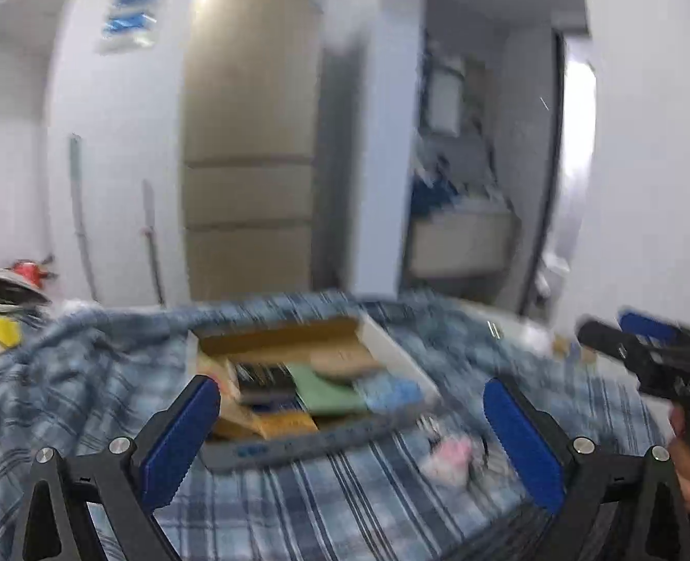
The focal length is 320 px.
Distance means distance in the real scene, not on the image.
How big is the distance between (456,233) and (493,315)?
1.167 meters

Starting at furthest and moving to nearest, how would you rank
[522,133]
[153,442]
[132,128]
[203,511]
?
[522,133], [132,128], [203,511], [153,442]

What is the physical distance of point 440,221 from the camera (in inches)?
61.70

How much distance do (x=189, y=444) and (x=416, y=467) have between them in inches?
9.71

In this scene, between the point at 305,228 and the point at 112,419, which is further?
the point at 305,228

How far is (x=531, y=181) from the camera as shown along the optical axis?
1.767 meters

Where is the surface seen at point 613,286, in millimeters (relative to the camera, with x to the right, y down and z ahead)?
(482, 8, 418)

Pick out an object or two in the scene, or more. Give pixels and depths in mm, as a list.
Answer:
- box (301, 345): 428 mm

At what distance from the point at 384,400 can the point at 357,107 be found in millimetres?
1419

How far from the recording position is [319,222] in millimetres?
1775

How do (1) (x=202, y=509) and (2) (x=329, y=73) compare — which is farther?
(2) (x=329, y=73)

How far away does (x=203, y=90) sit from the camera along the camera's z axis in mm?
920

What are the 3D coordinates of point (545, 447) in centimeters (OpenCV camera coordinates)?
(5.2, 4.4, 6.2)

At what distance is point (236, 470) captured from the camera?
234 millimetres

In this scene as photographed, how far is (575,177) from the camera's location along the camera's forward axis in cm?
166.9

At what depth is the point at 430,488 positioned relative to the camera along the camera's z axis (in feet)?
0.766

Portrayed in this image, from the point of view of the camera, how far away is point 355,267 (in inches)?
60.50

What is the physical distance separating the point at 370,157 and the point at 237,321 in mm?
1091
